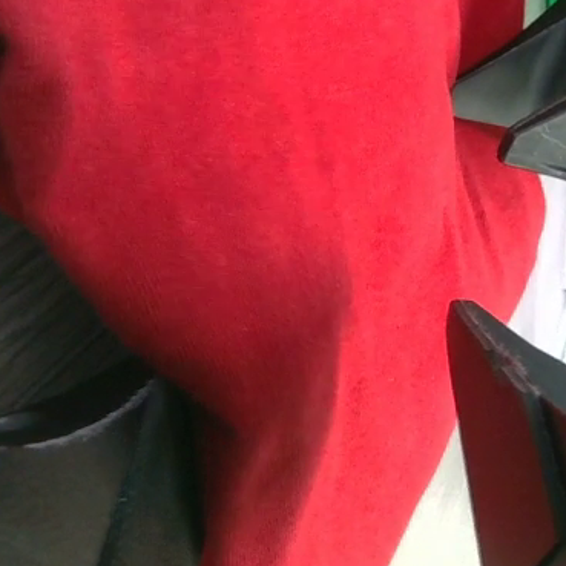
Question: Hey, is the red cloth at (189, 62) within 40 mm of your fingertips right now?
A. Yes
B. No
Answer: B

